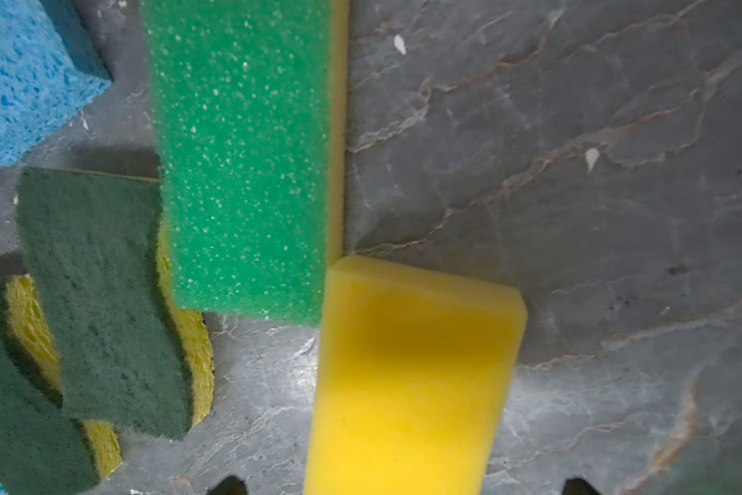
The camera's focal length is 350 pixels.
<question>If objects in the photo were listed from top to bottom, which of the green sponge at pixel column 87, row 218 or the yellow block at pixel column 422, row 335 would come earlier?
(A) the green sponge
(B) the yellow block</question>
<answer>A</answer>
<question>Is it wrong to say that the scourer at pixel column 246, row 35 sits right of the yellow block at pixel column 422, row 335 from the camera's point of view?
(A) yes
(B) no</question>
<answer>A</answer>
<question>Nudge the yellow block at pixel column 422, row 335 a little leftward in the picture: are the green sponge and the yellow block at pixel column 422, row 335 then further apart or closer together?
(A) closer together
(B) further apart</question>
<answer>A</answer>
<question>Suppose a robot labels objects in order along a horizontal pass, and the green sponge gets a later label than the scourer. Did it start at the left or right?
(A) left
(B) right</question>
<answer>B</answer>
